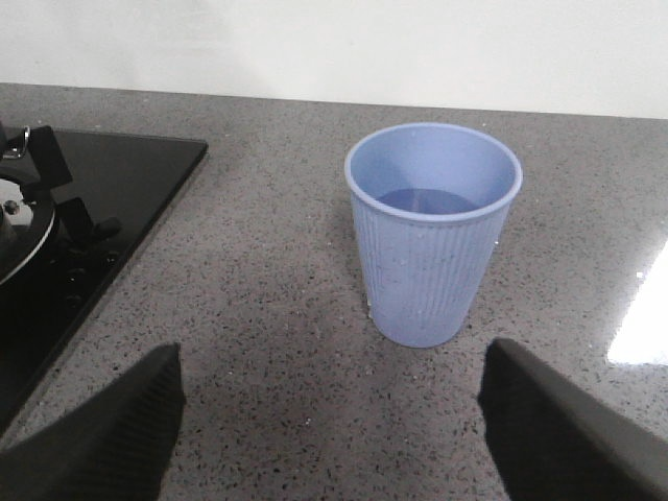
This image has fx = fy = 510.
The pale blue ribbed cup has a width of 7.1 cm.
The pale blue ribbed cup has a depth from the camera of 28.6 cm.
